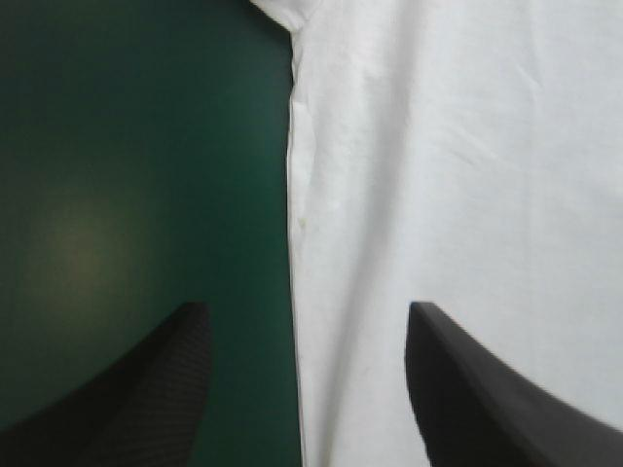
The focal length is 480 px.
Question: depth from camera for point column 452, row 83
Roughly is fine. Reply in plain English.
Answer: Point column 452, row 83 is at a depth of 27 centimetres.

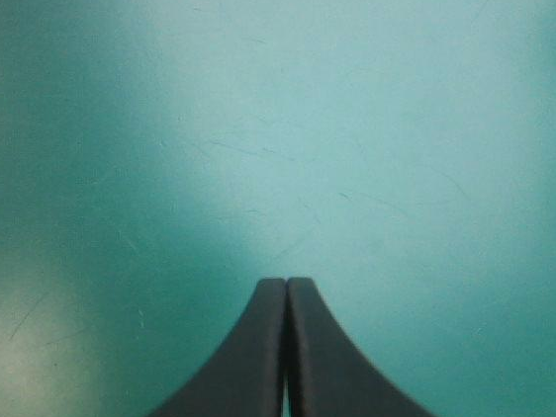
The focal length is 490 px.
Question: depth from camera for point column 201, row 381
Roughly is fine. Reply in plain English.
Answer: Point column 201, row 381 is at a depth of 8 centimetres.

